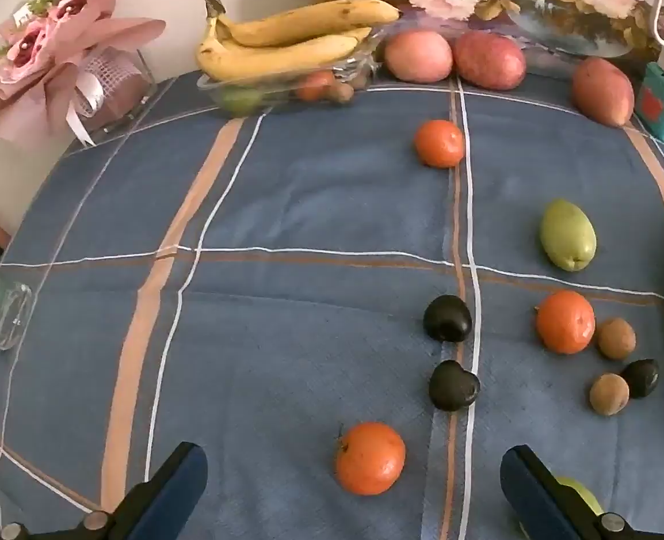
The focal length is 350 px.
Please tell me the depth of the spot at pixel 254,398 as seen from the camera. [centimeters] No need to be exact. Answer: About 19 cm from the camera.
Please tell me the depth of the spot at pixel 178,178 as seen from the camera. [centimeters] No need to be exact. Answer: About 32 cm from the camera.
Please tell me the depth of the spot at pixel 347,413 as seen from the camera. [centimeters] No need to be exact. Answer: About 18 cm from the camera.
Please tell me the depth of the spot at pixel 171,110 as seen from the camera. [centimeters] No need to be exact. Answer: About 42 cm from the camera.
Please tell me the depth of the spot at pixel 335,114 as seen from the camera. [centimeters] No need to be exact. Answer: About 32 cm from the camera.
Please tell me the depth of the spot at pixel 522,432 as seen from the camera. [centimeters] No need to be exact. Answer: About 15 cm from the camera.
